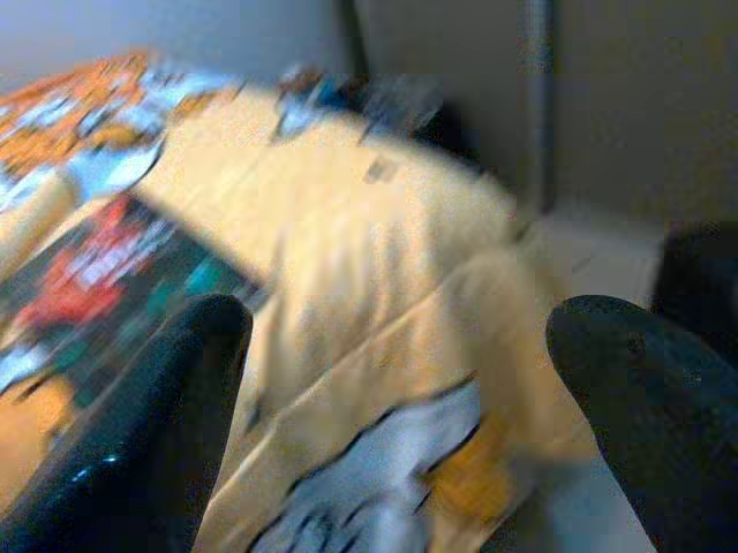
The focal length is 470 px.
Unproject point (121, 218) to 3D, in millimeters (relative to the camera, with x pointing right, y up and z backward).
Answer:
(-213, 46, -401)

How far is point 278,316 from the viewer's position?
0.325 m

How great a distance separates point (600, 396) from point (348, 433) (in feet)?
0.951

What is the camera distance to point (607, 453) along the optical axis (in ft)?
0.279

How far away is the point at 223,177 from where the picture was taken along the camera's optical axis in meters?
0.415

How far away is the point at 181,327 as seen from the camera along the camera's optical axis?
80 millimetres

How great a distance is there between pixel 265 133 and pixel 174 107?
21.1cm

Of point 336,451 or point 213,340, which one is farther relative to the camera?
point 336,451

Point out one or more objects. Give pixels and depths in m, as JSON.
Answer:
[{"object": "book", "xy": [103, 278], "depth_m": 0.355}]

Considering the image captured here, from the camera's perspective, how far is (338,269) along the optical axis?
341 mm

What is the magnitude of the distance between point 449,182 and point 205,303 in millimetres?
310

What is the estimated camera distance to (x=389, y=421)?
1.219 ft

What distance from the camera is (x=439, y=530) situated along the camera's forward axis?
39.9cm

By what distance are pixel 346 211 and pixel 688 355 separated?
30.7 cm

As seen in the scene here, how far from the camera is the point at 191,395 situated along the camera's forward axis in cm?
7.0

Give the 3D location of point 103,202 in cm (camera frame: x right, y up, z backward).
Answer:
(-24.6, 6.4, -43.1)

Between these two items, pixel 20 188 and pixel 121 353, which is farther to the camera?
pixel 20 188

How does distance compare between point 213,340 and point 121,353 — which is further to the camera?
point 121,353
